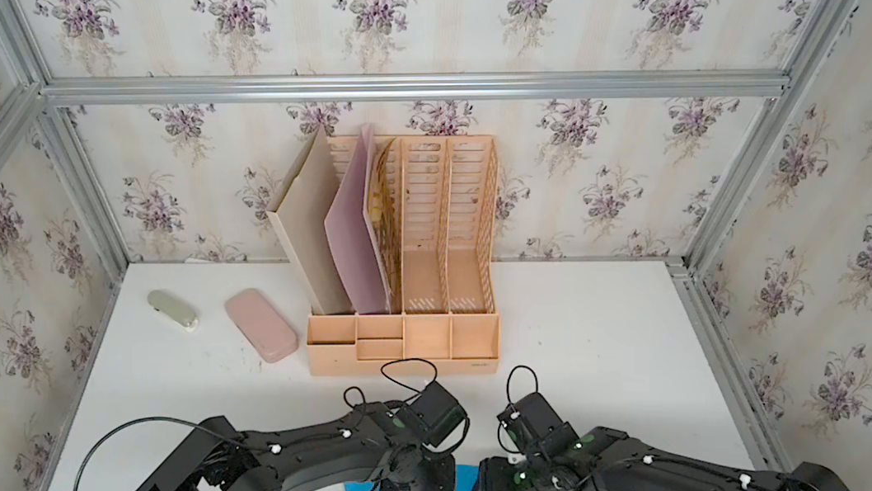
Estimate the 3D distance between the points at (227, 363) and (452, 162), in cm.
53.9
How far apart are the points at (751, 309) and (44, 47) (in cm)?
128.5
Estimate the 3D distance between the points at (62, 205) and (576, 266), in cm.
98.6
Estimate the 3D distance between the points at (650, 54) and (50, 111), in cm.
96.3
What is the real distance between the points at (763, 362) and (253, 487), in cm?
99.2
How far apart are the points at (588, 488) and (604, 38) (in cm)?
70.1
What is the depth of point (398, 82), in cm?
98.2
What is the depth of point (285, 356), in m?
1.075
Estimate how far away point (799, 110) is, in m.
0.982
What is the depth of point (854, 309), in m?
0.888
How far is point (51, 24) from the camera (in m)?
0.902
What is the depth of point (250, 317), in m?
1.132
